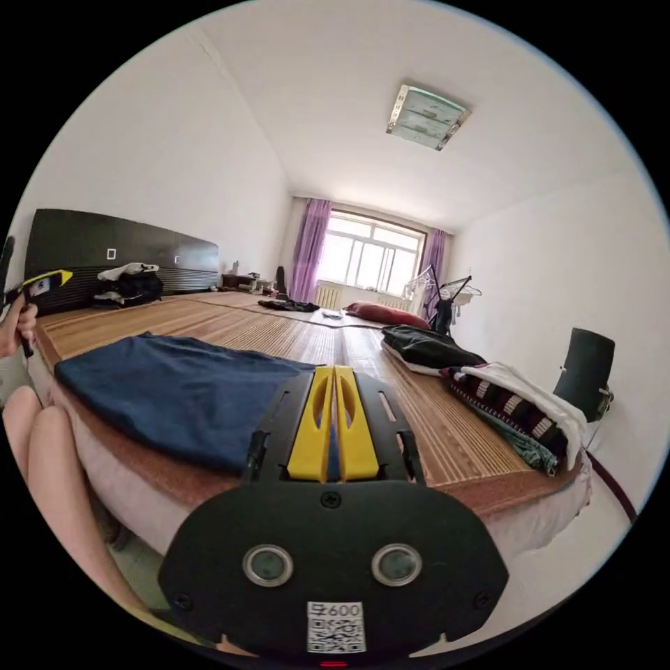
Q1. What's the range from the camera to the surface at (404, 488) in m? Digits only.
A1. 0.05

Q2. What's the range from the camera to the surface at (249, 257) in m? Digits only.
A2. 3.15

Q3. What's the range from the camera to the surface at (234, 202) in m? Digits only.
A3. 2.21

Q4. What's the range from the camera to the surface at (181, 272) in m? Digits only.
A4. 1.63

Q5. What's the range from the camera to the surface at (283, 249) in m? Digits only.
A5. 4.50

Q6. What's the range from the camera to the surface at (192, 255) in m? Digits only.
A6. 1.76

